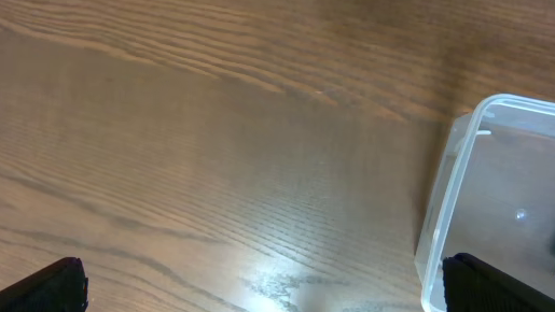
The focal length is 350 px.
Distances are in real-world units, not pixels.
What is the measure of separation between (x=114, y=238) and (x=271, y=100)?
25.9 cm

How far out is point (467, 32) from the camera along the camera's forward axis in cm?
35.1

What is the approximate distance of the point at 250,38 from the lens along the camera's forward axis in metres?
0.393

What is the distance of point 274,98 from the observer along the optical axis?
39.1 centimetres

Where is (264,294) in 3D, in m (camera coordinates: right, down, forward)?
(-0.015, 0.158, 0.402)

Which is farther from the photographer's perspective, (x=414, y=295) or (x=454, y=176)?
(x=414, y=295)

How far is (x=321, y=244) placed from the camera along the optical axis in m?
0.388

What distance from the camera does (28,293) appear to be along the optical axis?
2.83 inches

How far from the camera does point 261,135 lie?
395mm

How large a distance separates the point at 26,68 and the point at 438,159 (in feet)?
1.697

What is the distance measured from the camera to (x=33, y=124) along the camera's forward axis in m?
0.452

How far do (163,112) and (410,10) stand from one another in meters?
0.298

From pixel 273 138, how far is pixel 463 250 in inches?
9.09

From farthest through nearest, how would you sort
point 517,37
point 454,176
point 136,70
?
point 136,70 > point 517,37 > point 454,176

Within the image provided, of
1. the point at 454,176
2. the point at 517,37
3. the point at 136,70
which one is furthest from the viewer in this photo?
the point at 136,70

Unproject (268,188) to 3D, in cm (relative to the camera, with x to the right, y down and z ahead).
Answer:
(-1.0, 3.7, 39.6)

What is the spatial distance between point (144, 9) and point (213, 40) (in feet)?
0.322

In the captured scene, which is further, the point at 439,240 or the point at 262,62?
the point at 262,62

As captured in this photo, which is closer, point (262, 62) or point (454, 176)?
point (454, 176)

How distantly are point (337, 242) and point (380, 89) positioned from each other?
171 millimetres

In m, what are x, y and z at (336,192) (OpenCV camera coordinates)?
(0.064, 0.039, 0.382)

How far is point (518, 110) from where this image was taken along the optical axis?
260mm

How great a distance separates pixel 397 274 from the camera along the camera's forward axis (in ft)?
1.227
